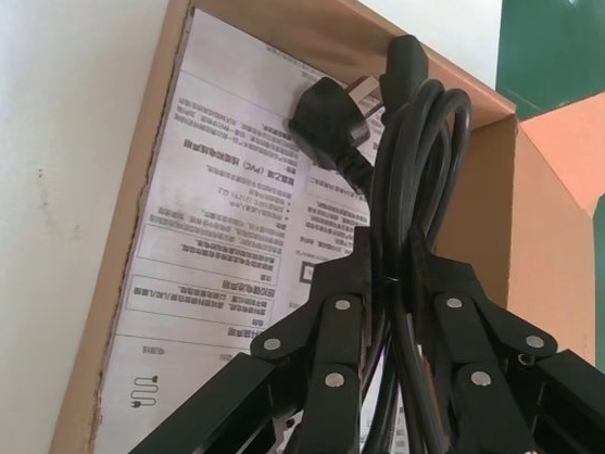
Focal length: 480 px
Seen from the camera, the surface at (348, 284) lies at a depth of 0.119 m.
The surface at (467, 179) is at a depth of 0.256 m.
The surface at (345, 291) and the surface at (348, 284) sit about 0.004 m from each other.
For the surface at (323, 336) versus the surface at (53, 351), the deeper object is the surface at (53, 351).
